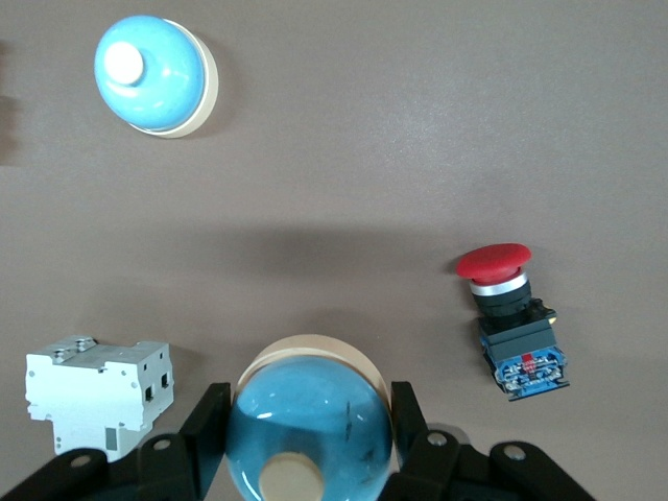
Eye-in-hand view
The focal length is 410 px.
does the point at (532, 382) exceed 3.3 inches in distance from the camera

yes

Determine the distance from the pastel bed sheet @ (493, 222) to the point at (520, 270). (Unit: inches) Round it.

I'd need a view that shows the pastel bed sheet, and this one doesn't.

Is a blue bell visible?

yes

